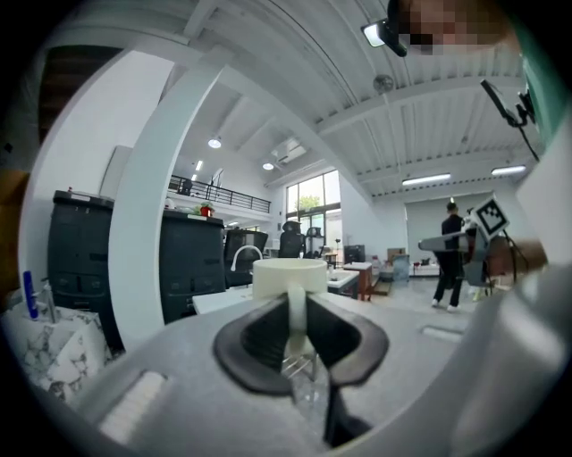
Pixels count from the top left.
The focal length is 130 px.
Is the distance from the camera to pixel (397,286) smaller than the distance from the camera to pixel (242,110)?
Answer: yes
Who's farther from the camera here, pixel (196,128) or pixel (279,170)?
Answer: pixel (279,170)
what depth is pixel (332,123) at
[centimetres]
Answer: 152
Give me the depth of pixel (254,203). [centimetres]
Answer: 703
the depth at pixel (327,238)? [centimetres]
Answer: 573
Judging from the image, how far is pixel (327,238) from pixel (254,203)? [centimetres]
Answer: 420
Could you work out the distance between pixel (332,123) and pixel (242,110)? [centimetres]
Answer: 441
